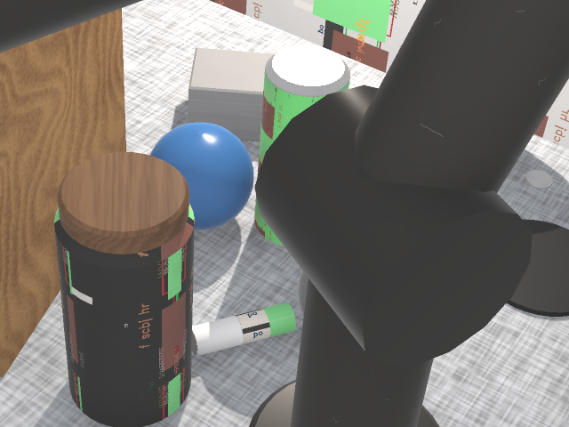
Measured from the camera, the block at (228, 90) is eighty centimetres away.
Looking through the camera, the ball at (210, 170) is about seventy centimetres away.
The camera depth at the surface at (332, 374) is fifty centimetres.
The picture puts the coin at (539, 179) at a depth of eighty-one centimetres.
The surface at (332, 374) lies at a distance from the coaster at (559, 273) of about twenty-nine centimetres.
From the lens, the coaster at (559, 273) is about seventy-three centimetres away.
